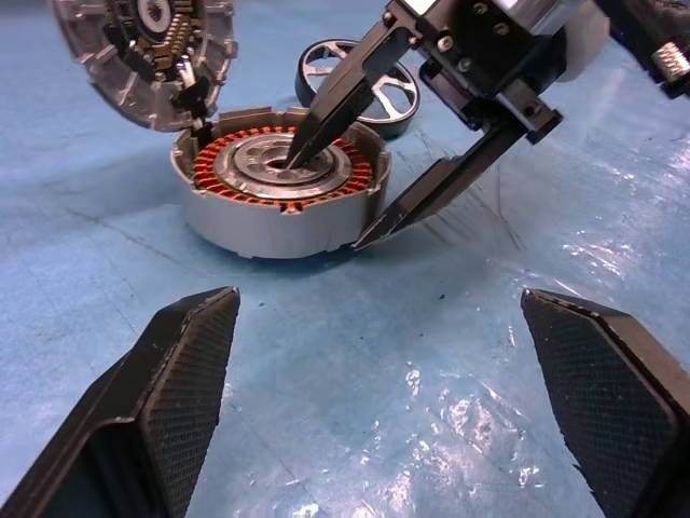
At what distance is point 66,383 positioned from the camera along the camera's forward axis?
143 millimetres

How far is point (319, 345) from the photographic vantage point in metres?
0.163

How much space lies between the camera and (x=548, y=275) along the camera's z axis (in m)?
0.212

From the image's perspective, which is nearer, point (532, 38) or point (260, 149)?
point (532, 38)

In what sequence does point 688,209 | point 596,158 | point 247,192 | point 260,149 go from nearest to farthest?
point 247,192 < point 260,149 < point 688,209 < point 596,158

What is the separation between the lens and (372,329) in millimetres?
172

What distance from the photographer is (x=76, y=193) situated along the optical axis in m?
0.217

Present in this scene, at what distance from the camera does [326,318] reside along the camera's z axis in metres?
0.174

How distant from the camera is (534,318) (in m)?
0.100

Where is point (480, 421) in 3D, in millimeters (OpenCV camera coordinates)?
(47, 56, 147)

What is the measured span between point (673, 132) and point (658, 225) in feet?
0.648

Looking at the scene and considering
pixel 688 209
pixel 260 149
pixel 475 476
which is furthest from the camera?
pixel 688 209

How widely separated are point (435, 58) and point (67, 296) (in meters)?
0.176

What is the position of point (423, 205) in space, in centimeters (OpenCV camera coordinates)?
(3.2, -2.2, 17.4)

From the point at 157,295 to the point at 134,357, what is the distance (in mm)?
117

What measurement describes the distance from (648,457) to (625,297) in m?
0.175

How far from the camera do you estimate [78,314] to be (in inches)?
6.47

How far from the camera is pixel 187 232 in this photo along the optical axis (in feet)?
0.680

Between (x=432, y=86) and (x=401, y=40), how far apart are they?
2.3cm

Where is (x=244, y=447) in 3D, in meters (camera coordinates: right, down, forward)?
(-0.031, 0.058, 0.131)

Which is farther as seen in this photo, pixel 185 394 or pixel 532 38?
pixel 532 38

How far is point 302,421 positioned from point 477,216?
158 mm

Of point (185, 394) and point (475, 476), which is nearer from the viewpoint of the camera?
point (185, 394)
